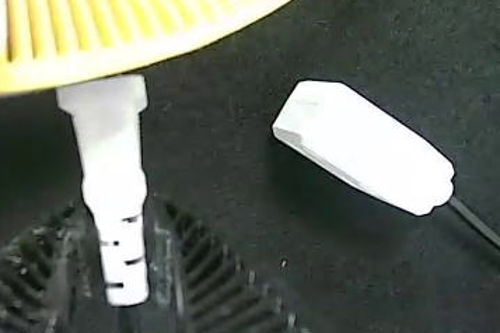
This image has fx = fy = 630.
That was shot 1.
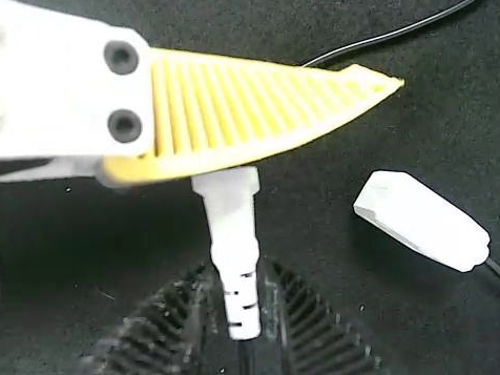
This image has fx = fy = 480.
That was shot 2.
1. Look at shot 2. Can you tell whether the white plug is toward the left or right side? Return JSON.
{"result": "right"}
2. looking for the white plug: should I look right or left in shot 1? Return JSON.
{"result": "right"}
